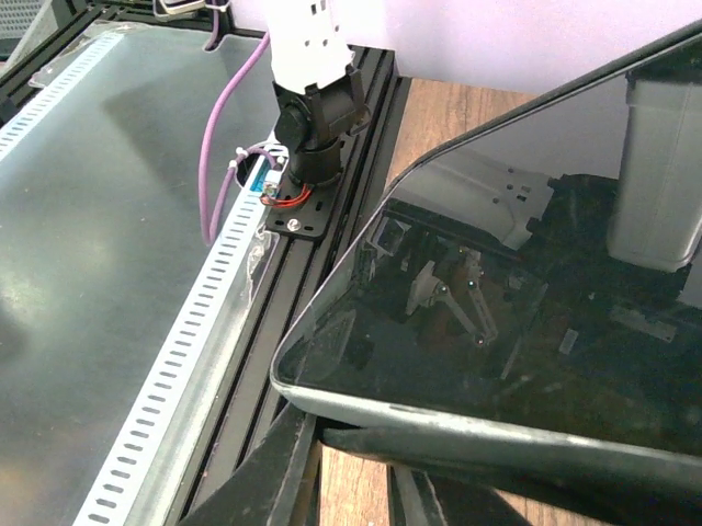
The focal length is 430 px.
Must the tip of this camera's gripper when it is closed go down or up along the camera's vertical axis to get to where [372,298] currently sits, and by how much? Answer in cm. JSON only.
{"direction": "up", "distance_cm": 2.7}

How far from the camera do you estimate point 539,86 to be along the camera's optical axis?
694 mm

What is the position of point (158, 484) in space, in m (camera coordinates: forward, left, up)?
(0.353, 0.159, -0.185)

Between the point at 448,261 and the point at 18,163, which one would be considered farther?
the point at 18,163

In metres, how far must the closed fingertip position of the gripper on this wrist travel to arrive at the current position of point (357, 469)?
0.03

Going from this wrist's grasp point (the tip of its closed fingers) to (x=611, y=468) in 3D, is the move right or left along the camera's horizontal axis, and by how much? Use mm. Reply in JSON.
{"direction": "right", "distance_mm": 30}

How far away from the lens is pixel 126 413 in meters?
0.39

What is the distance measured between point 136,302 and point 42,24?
89.4 cm

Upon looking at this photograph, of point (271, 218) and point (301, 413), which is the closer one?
point (301, 413)

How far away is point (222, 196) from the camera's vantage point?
20.29 inches

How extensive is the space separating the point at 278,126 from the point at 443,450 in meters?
0.44

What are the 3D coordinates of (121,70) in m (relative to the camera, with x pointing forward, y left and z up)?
(0.675, 0.363, 0.307)

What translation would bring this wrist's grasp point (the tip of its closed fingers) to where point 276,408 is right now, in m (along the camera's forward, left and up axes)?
(0.294, 0.067, -0.098)

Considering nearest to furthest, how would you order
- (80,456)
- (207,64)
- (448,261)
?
(448,261), (80,456), (207,64)

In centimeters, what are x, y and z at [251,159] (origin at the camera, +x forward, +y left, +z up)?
(56.4, 12.8, 13.7)

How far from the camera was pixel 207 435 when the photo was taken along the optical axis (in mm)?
375

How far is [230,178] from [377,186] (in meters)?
0.18

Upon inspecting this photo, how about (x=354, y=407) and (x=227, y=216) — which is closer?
(x=354, y=407)

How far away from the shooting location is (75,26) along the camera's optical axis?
29.49 inches

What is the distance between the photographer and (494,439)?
0.188ft

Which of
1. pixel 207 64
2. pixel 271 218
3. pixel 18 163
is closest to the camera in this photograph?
pixel 271 218

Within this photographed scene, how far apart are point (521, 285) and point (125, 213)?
1.764 feet

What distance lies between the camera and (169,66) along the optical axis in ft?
2.23

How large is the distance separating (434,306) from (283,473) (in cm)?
3.7

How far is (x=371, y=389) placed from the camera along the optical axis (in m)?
0.07

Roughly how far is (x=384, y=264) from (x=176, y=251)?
0.44 metres

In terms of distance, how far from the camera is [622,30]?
1.967 feet
